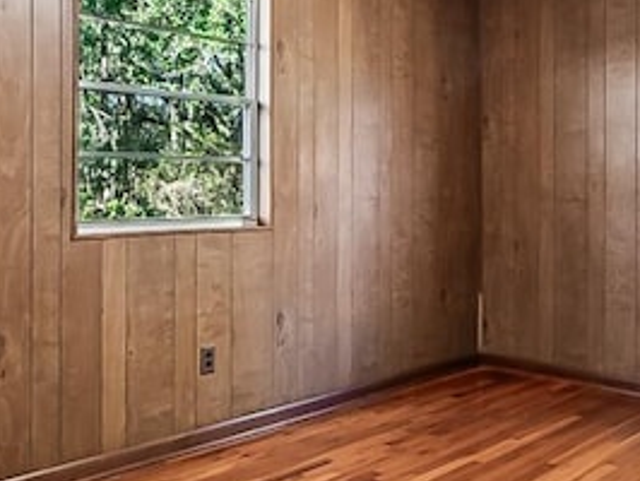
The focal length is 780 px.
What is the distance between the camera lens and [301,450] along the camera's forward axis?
3402mm

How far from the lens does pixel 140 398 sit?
129 inches

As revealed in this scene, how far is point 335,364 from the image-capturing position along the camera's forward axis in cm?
403

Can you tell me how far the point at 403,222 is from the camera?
433 centimetres

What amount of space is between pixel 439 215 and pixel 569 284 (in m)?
0.84

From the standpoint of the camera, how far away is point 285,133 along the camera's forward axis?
372 cm

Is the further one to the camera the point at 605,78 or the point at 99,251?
the point at 605,78

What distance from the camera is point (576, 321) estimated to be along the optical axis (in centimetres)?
431

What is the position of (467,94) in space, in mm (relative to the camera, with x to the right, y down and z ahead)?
(911, -890, 4643)

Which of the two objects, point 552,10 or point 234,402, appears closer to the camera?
point 234,402

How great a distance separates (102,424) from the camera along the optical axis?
3180mm

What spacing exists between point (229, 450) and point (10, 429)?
892 mm

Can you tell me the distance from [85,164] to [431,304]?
2175 millimetres

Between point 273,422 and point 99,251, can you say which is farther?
point 273,422

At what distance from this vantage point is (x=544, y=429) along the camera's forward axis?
11.7 feet

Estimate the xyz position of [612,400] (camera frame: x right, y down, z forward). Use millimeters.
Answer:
(1523, 823, 3992)

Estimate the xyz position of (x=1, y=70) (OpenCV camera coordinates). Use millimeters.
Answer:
(-1091, -598, 2826)

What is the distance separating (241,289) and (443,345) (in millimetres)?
1513

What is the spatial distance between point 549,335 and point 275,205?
1841 mm

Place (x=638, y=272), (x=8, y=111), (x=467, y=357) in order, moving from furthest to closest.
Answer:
(x=467, y=357) > (x=638, y=272) > (x=8, y=111)

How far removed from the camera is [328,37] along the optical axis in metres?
3.88

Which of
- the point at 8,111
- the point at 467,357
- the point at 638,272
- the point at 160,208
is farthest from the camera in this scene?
the point at 467,357

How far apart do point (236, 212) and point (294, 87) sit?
0.66 metres
